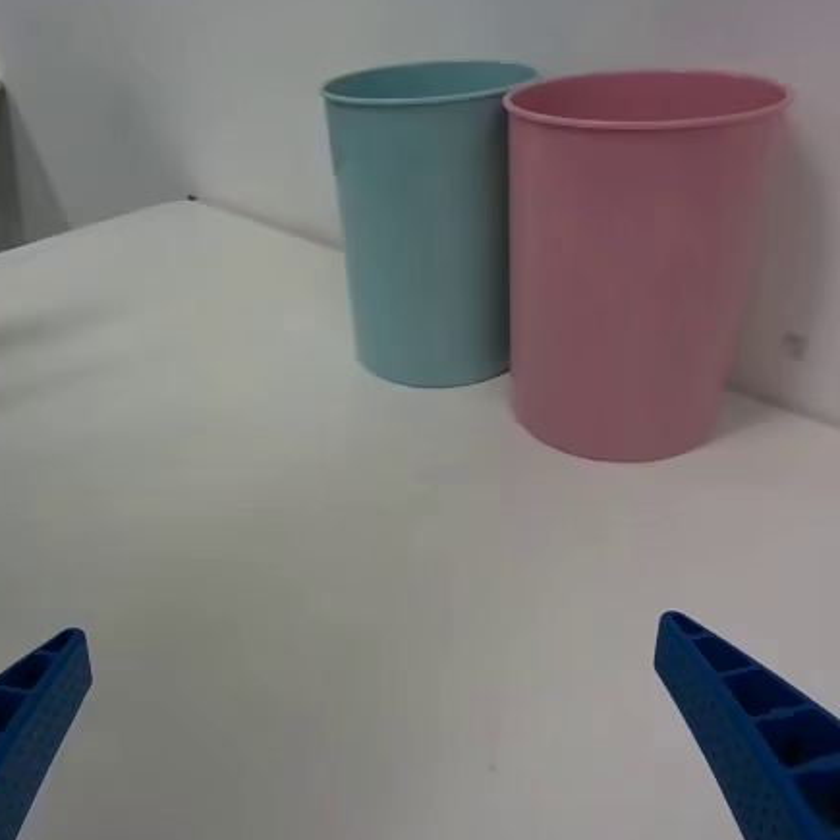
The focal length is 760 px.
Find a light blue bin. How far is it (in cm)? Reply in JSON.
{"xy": [425, 223], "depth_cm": 53.8}
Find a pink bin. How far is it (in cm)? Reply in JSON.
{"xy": [638, 259], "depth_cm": 43.8}
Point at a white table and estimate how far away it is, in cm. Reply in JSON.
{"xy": [298, 578], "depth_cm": 44.8}
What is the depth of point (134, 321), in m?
0.775
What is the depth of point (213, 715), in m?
0.373
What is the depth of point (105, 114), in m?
1.249
